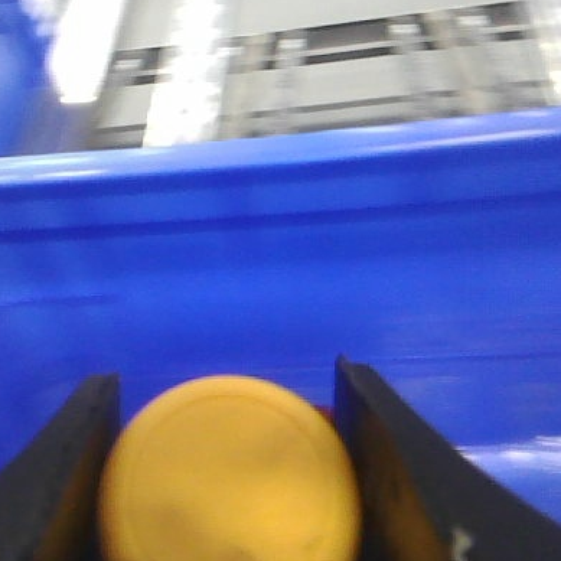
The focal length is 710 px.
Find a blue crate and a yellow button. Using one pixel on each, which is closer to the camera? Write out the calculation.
Blue crate: pixel (482, 258), depth: about 30.2 cm
Yellow button: pixel (228, 493), depth: about 9.5 cm
Depths: 9.5 < 30.2
Answer: yellow button
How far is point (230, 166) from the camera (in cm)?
27.0
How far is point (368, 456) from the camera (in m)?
0.095
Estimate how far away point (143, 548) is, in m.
0.091
